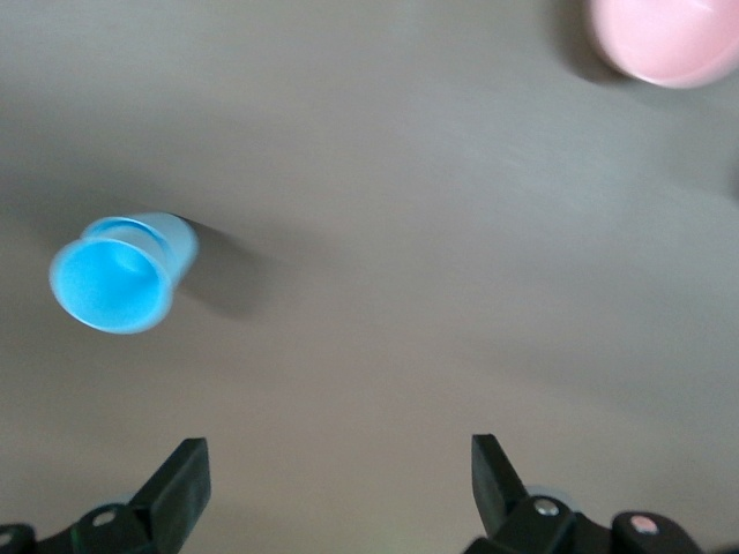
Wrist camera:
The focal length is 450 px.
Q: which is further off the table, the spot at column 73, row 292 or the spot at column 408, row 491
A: The spot at column 73, row 292 is higher.
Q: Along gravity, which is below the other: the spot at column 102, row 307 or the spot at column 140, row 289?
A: The spot at column 140, row 289 is lower.
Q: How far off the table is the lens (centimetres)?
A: The camera is at 44.1 centimetres.
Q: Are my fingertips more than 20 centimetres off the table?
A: yes
